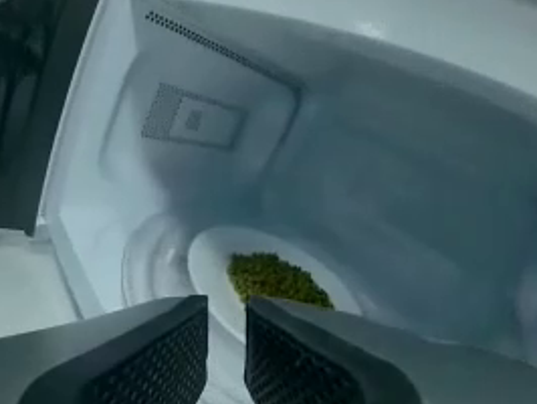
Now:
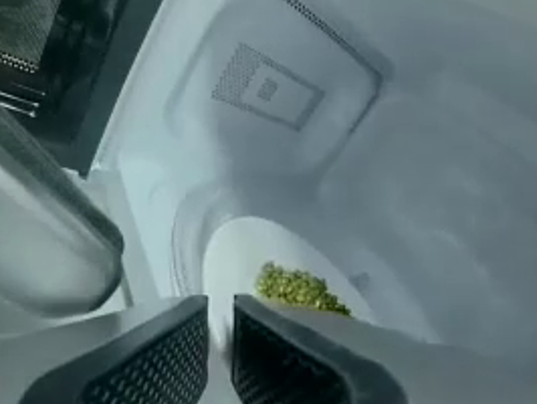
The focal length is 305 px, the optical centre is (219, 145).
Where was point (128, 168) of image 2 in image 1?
[70, 218]
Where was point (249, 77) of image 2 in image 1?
[174, 112]
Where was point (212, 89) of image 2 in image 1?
[141, 130]
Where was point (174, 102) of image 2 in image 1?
[105, 149]
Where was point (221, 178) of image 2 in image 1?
[164, 210]
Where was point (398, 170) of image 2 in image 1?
[328, 172]
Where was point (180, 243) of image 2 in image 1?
[132, 283]
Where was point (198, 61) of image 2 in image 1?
[122, 107]
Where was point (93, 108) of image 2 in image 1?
[29, 168]
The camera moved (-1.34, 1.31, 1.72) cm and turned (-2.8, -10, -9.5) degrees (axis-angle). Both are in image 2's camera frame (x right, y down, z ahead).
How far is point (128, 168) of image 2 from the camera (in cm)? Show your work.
Match in image 1: (70, 218)
Lens distortion: too large to triangulate
Depth by eye ≈ 22.3 cm
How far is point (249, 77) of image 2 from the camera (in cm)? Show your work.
Match in image 1: (174, 112)
Lens distortion: small
Corrected for the turn = (174, 112) rotated by (2.8, 10, 9.5) degrees = (234, 95)
Parallax in y = 95 - 77 = 18 px
Pixels from centre = 95 - 145 = -50 px
Depth = (focal length · move down - pixels from centre · move ahead) / parallax = (305 · 1.31 - (-50) · 1.72) / 18 = (399.55 - (-86)) / 18 = 485.55 / 18 = 27.0 cm
